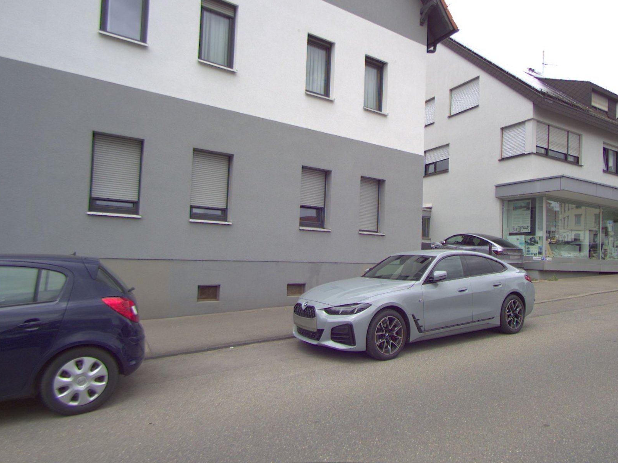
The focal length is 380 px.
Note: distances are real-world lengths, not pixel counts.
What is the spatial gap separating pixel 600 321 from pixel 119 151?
32.1 feet

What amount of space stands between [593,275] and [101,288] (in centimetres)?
1741

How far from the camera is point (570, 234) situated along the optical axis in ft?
63.5

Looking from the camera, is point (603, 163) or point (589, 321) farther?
point (603, 163)

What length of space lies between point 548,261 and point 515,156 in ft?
14.6

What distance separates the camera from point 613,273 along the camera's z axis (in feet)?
49.0

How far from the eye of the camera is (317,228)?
31.4 feet

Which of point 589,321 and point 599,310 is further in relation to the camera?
point 599,310

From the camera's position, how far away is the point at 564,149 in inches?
643

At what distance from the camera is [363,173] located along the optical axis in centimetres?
1037

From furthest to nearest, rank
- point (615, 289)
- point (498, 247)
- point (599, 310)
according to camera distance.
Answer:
point (498, 247), point (615, 289), point (599, 310)

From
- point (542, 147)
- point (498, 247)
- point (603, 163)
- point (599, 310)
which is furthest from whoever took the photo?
point (603, 163)

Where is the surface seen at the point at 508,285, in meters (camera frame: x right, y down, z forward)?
(3.51, 0.91, 6.46)

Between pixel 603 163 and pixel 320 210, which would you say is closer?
pixel 320 210

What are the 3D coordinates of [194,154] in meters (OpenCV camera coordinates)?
(-2.47, -1.61, 8.44)

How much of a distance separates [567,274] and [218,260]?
46.6ft

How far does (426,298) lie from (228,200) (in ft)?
16.2

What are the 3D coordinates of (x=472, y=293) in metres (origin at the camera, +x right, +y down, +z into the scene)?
(2.65, 0.96, 5.99)

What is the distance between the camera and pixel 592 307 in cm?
828

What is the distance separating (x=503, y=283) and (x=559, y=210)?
1246cm

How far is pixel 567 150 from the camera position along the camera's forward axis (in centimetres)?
1656

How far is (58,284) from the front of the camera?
3.71 m

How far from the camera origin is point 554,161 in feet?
52.1
